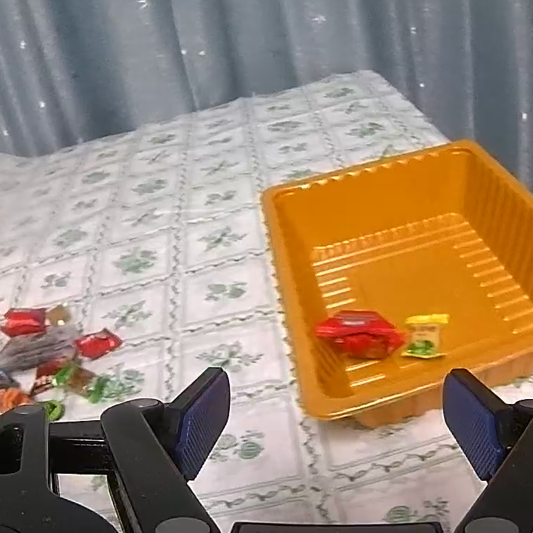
**Question:** Pushed sideways the short way to the frame's border, which border does the red snack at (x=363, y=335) hit, right or left?
**Answer:** Right.

**Question:** For the longest reach from an image edge to the yellow candy packet at (x=426, y=329), should the arm enter from the left or right edge?
**Answer:** Left.

**Question:** If the image were mistakenly rotated 180 degrees, which side of centre would the orange tray at (x=429, y=230) land on, left or right?
**Answer:** Left.

**Question:** Once the photo is flipped top to bottom, which side of the frame holds the red snack, left or right?
**Answer:** Right.

